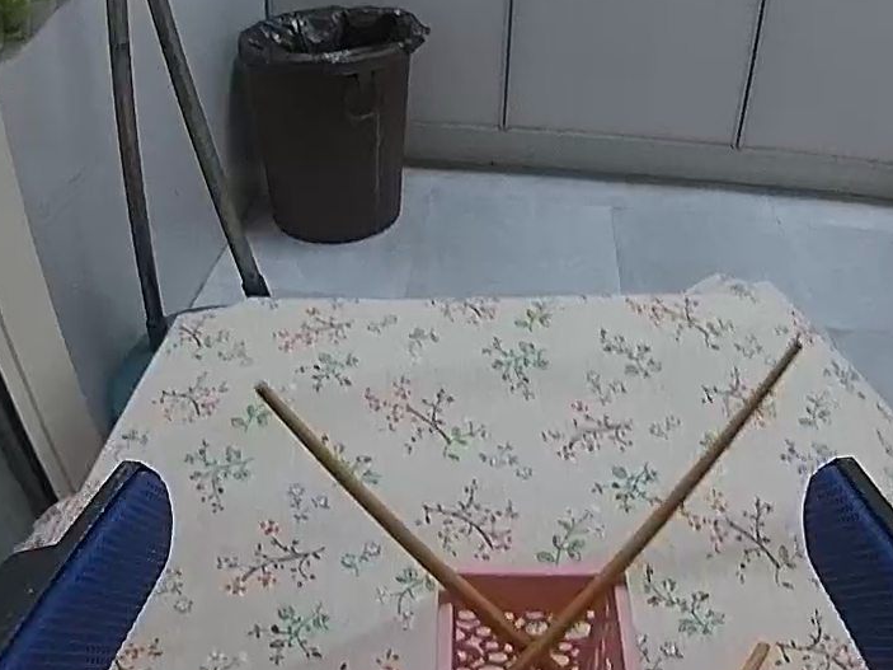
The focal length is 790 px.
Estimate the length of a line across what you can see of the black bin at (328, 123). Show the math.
True span: about 37.6 cm
Edge pixels: (301, 240), (337, 5)
Apparent span = sqrt((337 - 301)^2 + (240 - 5)^2) = 238 px
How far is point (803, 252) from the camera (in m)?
1.23
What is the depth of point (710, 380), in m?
0.55
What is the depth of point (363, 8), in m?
1.19
